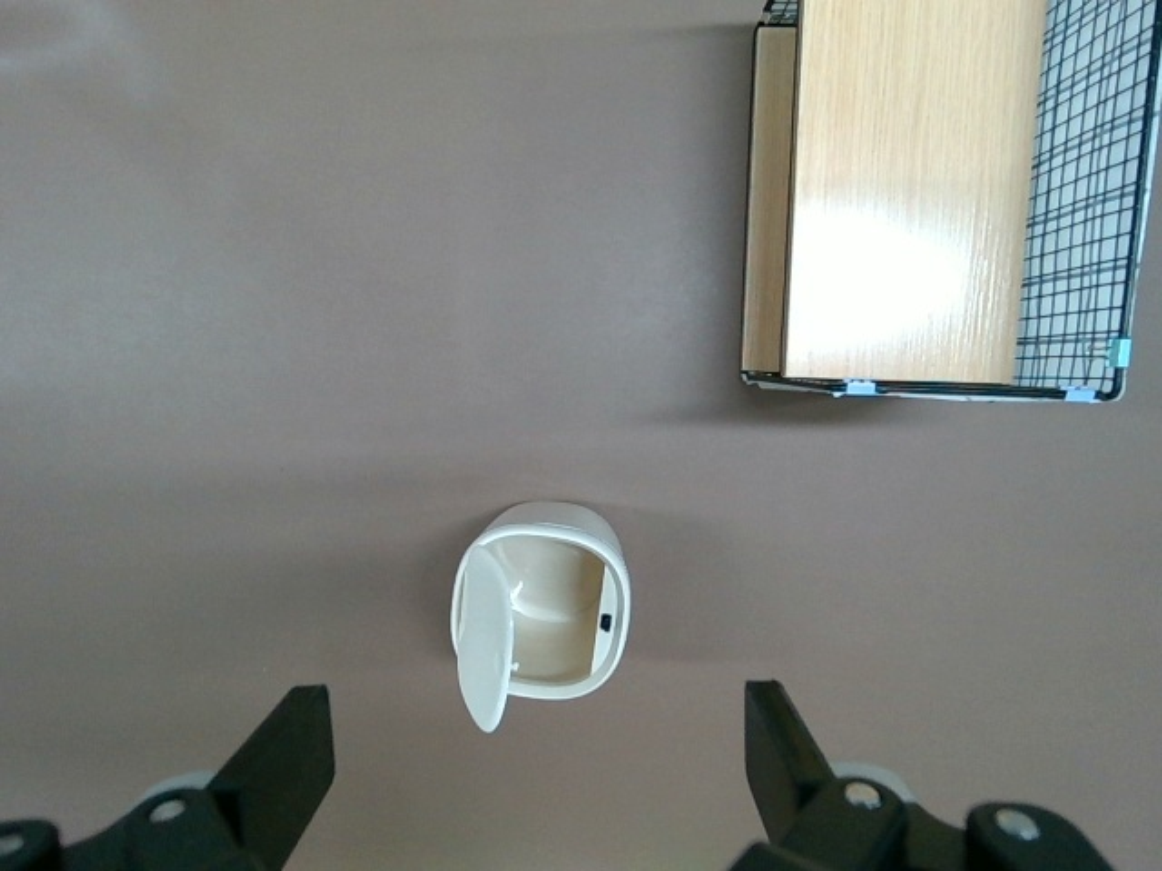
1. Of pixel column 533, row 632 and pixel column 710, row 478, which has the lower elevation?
Pixel column 710, row 478.
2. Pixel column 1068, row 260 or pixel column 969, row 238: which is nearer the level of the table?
Pixel column 969, row 238.
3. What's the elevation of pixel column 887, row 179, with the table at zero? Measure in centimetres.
~15.9 centimetres.
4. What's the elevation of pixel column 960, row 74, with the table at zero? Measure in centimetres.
~15.8 centimetres.
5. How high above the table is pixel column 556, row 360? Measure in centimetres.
~0.0 centimetres.
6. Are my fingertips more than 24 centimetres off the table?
Yes.
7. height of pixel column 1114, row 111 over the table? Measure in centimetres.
~22.1 centimetres.
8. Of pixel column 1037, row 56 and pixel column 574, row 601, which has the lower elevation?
Pixel column 574, row 601.
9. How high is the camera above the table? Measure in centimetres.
~63.9 centimetres.
